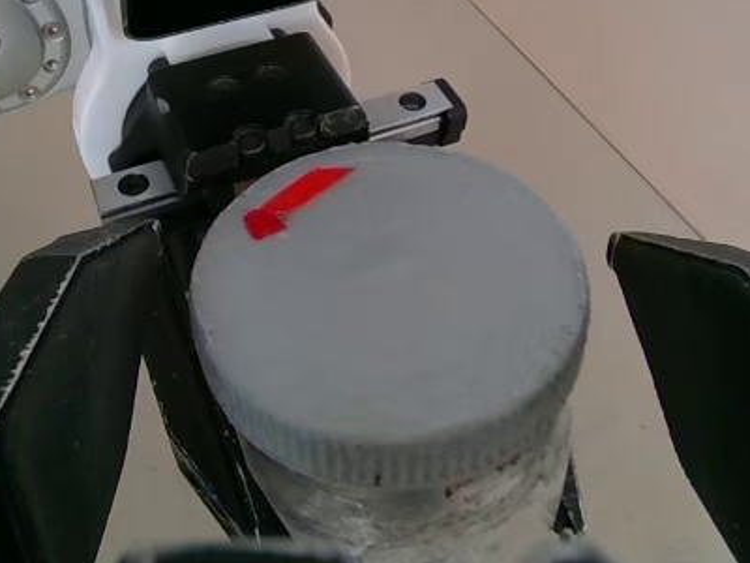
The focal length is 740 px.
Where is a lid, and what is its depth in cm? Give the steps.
Location: (383, 306)
Edge pixels: (194, 315), (587, 315)
Size in pixels = 587 - 194 = 393 px
Actual size: about 4.6 cm
Distance = focal length * actual size / size in pixels = 740 * 4.6 / 393 = 8.7 cm
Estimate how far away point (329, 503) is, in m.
0.08
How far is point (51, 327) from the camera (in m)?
0.07
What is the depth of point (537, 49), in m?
0.49
